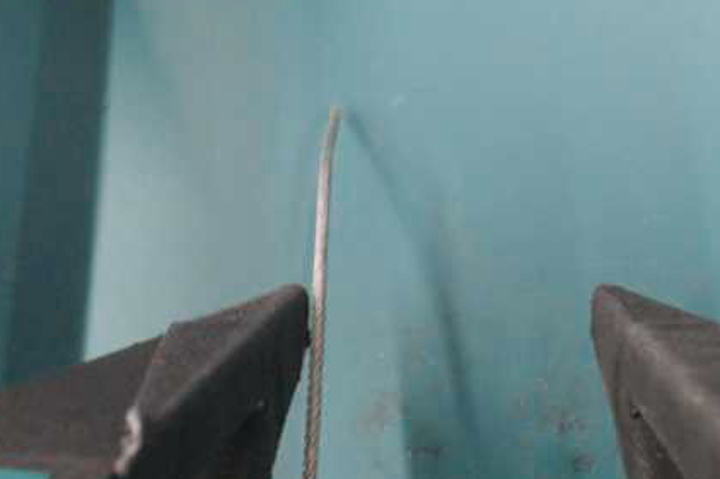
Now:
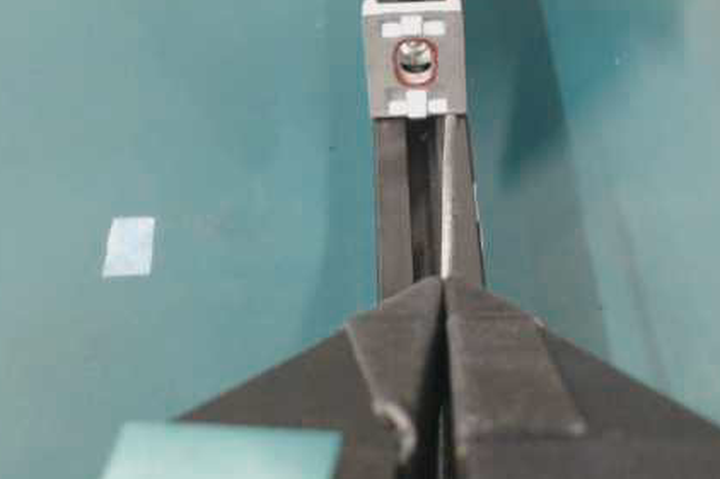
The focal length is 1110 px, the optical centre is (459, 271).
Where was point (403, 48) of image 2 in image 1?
out of view
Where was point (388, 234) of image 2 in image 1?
out of view
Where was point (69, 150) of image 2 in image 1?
out of view
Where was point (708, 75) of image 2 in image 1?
out of view
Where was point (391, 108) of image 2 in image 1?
out of view
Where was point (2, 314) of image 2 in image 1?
out of view
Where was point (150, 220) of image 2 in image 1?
out of view
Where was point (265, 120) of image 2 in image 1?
out of view
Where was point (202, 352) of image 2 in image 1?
out of view
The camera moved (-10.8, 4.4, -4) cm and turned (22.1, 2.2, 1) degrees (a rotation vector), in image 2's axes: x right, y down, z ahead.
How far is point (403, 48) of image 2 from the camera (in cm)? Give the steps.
Match in image 1: out of view, so can't triangulate
Depth by eye ≈ 21.8 cm
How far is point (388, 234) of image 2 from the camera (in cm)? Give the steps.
Match in image 1: out of view, so can't triangulate
Depth by eye ≈ 21.1 cm
